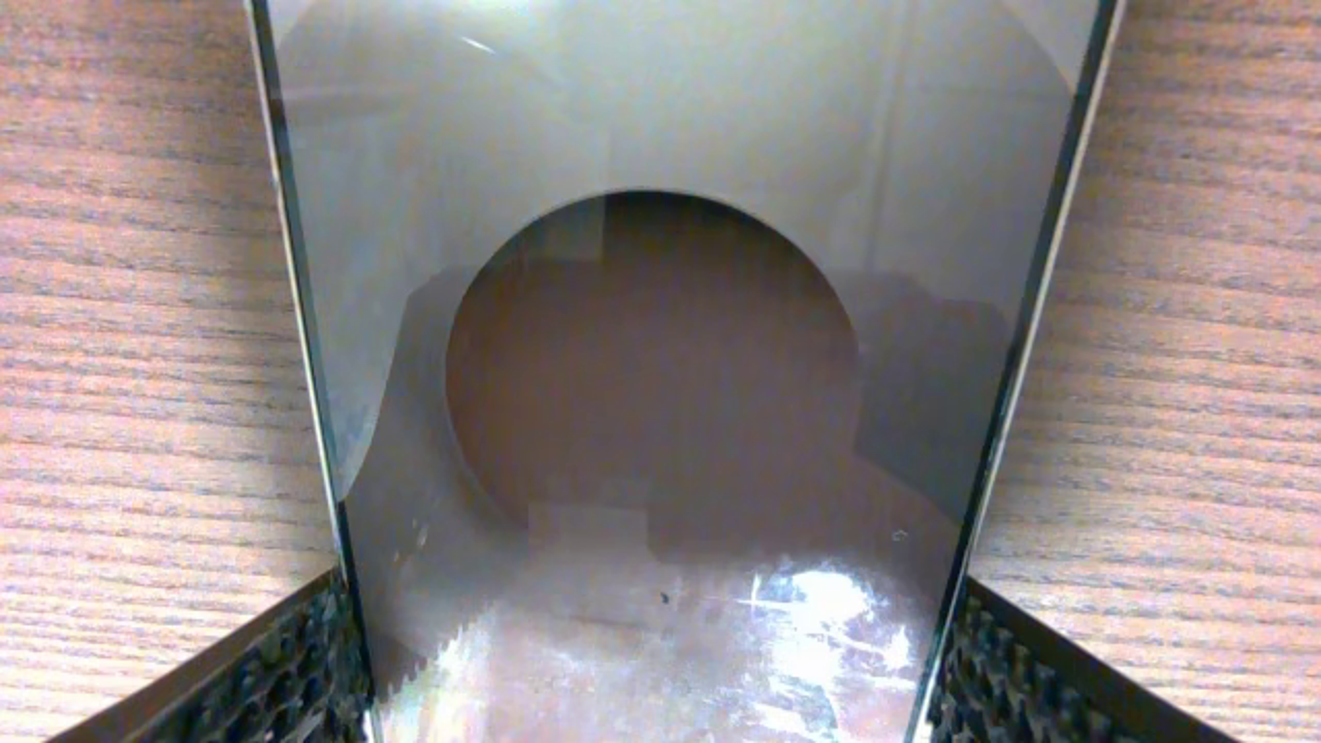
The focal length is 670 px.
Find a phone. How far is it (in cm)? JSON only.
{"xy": [675, 219], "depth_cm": 7.3}
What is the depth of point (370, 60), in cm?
6.8
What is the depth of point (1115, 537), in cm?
9.0
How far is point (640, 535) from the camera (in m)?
0.087
